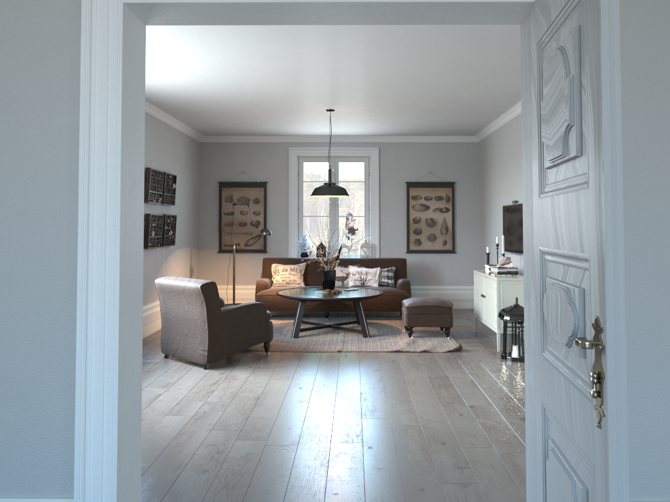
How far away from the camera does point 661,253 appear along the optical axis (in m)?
1.98

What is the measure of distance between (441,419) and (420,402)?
0.40 m

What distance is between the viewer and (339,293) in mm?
6969

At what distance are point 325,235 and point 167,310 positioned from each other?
13.0 feet

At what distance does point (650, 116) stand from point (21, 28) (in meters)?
2.19

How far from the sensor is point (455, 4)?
1987mm

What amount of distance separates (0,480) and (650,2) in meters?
2.79

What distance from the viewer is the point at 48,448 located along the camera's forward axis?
6.70 feet

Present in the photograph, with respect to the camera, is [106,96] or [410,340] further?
[410,340]

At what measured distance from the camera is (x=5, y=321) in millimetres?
2041

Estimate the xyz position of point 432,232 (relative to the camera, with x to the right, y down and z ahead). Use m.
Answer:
(1.53, -0.23, 9.14)

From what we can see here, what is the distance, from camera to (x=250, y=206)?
30.2 feet

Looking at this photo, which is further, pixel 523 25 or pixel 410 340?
pixel 410 340

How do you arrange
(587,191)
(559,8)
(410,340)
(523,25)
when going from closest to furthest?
(587,191) → (559,8) → (523,25) → (410,340)

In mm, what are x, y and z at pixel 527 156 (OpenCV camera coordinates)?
(703, -332, 2124)

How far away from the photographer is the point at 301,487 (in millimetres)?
2930

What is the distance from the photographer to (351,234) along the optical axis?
9260mm

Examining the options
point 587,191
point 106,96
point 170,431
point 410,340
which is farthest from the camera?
point 410,340

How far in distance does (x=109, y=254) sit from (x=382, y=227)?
24.1ft

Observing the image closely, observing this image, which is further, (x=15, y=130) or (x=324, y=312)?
(x=324, y=312)

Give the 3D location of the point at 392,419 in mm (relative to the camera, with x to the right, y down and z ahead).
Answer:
(393, 1169, 3936)

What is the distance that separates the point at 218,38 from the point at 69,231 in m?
2.80

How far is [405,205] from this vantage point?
30.1ft
